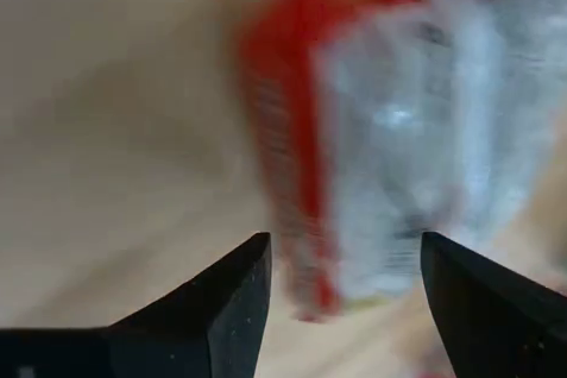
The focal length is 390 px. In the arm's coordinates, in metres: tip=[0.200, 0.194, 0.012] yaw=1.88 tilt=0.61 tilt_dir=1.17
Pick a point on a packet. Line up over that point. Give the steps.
Packet: at (414, 143)
Where the gripper would land: (334, 220)
Offset right in the image ≈ 0.027 m
Offset up in the image ≈ 0.020 m
Image right, in the arm's axes = (cos(yaw), sin(yaw)) = (cos(1.88), sin(1.88)) = (-0.304, 0.953)
Image up, in the arm's axes = (-sin(yaw), cos(yaw)) = (-0.953, -0.304)
Move = offset right × image right + offset up × image up = 0.027 × (-0.304, 0.953) + 0.020 × (-0.953, -0.304) = (-0.027, 0.020) m
New position = tip + move = (0.200, 0.194) + (-0.027, 0.020) = (0.173, 0.214) m
Length of the move = √((-0.027)² + 0.020²) = 0.034 m
Lined up before moving (within 0.02 m)? 0.034 ≥ 0.02, so no
